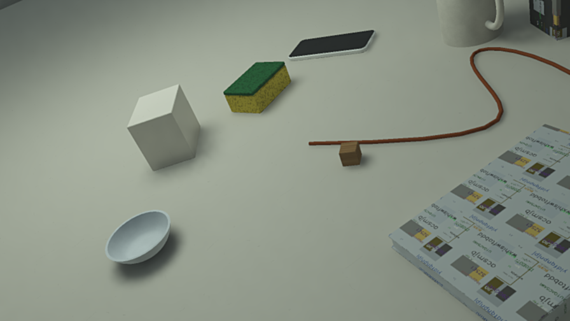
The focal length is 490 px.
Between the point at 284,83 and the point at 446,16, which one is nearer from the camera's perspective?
the point at 446,16

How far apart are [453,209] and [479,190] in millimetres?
34

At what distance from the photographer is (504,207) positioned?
0.45 m

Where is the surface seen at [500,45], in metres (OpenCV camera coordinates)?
(0.310, -0.165, 0.709)

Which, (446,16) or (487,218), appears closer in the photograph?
(487,218)

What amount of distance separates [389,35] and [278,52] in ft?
0.72

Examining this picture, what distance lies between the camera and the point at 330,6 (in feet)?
3.54

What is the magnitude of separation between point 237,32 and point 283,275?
0.78 m

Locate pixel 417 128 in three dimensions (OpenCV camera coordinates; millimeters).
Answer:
(164, -39, 614)

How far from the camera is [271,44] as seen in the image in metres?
1.01

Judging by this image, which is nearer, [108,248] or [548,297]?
[548,297]

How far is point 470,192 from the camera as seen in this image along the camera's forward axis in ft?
1.56

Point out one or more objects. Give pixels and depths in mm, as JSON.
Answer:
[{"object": "bowl", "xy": [139, 237], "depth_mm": 614}, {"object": "sponge", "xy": [257, 87], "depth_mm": 770}, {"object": "block", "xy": [350, 153], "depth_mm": 586}]

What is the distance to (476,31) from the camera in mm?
719

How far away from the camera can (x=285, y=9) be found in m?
1.16

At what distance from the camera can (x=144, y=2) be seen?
174.9 centimetres

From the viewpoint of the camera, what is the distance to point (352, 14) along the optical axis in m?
1.00

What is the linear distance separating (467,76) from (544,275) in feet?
1.18
